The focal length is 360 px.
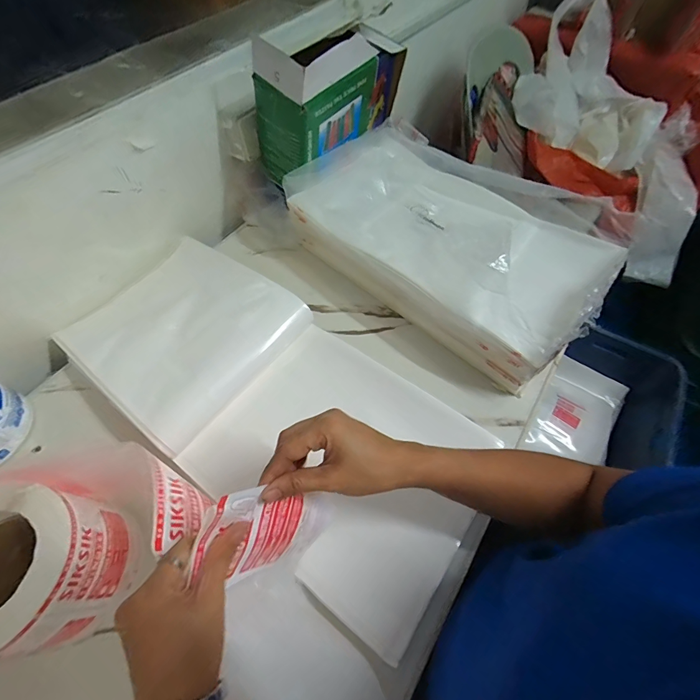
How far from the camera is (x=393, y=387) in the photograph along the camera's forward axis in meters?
0.482

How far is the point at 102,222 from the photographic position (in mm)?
530

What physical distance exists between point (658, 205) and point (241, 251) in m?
1.153

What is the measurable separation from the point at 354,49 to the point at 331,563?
2.396ft

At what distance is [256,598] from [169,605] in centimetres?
10.9

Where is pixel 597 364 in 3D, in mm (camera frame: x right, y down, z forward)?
(783, 44, 1138)

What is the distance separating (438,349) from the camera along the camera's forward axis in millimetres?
540

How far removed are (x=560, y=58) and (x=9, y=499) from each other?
1.533 m

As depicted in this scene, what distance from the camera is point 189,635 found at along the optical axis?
9.03 inches

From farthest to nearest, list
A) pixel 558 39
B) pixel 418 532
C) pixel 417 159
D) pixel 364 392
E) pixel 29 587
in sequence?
pixel 558 39 > pixel 417 159 > pixel 364 392 > pixel 418 532 > pixel 29 587

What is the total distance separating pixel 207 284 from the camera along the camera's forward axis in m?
0.546

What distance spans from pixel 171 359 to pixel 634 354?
3.963 feet

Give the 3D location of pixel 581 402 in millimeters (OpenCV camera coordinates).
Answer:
(759, 173, 1180)

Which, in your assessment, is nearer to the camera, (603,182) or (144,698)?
(144,698)

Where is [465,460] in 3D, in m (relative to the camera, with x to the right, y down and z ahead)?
(0.106, 0.101, 0.329)

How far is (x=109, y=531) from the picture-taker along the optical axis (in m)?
0.356

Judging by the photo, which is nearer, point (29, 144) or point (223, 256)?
point (29, 144)

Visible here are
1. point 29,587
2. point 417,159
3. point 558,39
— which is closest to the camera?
point 29,587

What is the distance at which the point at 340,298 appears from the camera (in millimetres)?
595

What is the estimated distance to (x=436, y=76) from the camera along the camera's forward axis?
3.894 ft

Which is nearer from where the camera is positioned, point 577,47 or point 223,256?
point 223,256

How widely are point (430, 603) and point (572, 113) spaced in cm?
132.1

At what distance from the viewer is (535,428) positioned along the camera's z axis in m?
1.113
